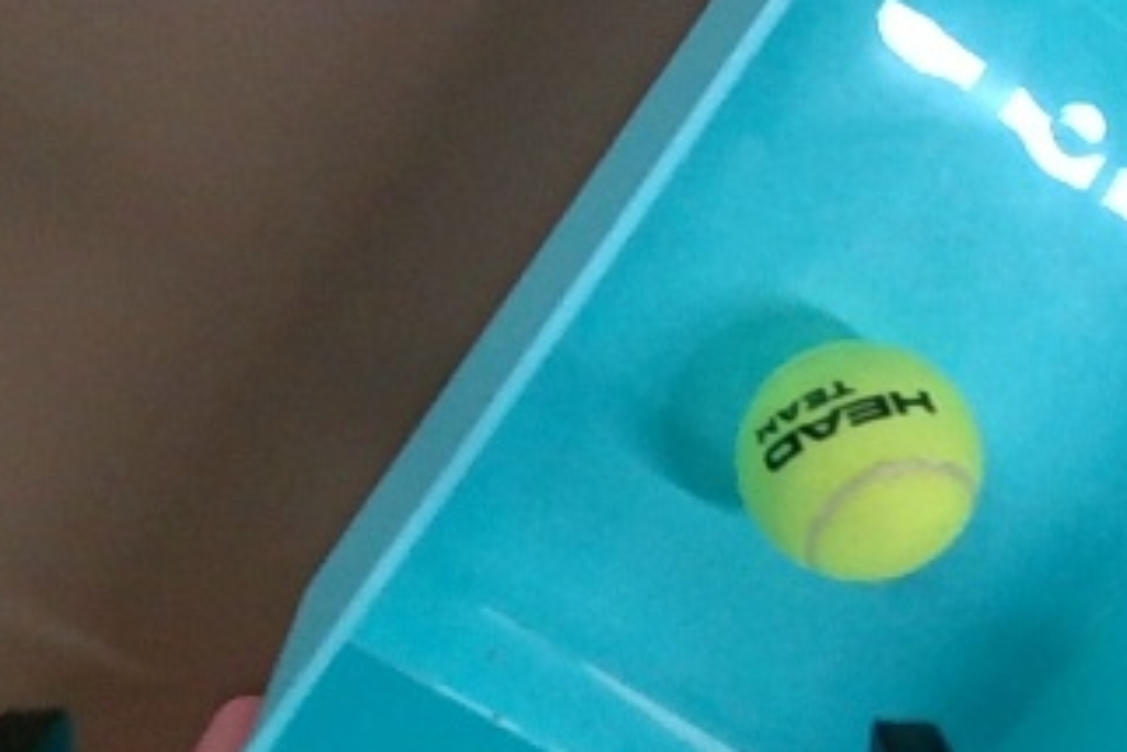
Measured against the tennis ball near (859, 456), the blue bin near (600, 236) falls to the left in the image.
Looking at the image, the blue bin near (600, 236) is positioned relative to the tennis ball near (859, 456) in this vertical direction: up.
